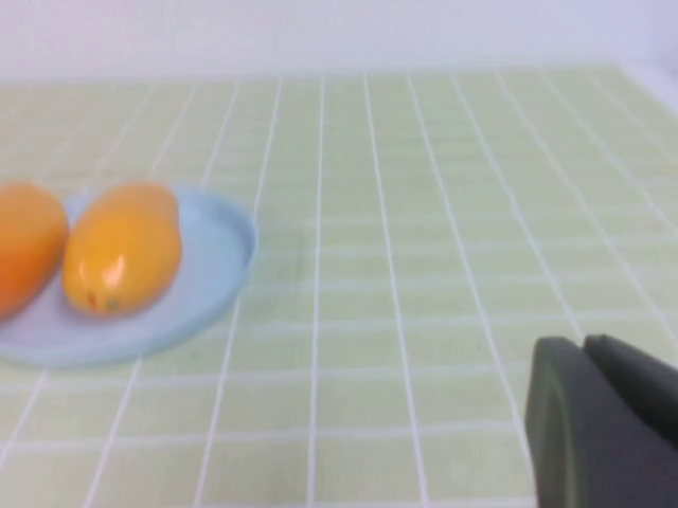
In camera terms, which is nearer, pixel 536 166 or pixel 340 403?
pixel 340 403

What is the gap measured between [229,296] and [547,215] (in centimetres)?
25.5

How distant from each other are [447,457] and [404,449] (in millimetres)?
21

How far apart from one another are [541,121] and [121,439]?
1.684 ft

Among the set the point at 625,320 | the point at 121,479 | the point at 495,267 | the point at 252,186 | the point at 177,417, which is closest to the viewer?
the point at 121,479

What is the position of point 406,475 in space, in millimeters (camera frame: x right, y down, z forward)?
(32, 97, 300)

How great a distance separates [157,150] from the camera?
63.6 centimetres

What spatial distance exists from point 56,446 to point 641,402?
1.003 ft

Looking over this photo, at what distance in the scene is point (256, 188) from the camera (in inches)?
21.92

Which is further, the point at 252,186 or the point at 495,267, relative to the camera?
the point at 252,186

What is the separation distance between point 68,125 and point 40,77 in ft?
0.462

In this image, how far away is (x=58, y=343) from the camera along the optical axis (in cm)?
39.0

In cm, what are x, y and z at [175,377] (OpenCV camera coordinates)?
(-9.1, 6.2, 36.3)

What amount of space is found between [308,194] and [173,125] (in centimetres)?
23.1

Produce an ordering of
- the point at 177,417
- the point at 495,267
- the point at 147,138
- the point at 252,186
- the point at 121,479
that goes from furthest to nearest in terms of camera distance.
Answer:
the point at 147,138
the point at 252,186
the point at 495,267
the point at 177,417
the point at 121,479

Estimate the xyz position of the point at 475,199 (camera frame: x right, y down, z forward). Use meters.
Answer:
(0.112, -0.056, 0.524)

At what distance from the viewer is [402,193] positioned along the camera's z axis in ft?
1.770

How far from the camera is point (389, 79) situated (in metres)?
0.782

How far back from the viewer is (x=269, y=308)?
1.356 ft

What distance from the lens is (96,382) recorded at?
36.3cm

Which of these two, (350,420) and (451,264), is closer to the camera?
(350,420)

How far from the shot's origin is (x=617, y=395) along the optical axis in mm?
93

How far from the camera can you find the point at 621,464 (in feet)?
0.244
